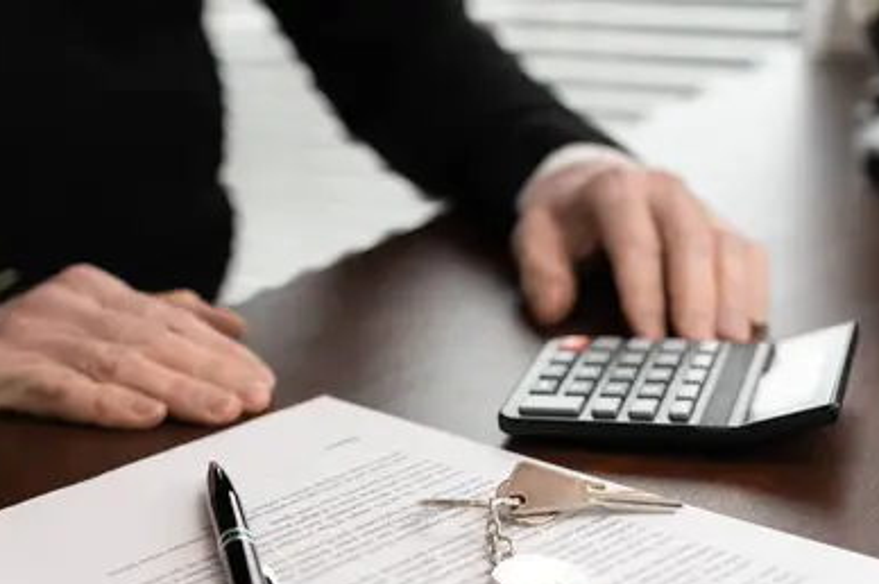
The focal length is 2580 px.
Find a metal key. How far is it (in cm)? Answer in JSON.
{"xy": [572, 494], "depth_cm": 106.6}
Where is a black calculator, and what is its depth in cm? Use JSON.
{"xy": [680, 390], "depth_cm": 116.6}
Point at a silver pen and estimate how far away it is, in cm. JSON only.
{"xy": [241, 560], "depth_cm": 100.1}
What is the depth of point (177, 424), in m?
1.18
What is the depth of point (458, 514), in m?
1.06
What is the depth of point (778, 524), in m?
1.06
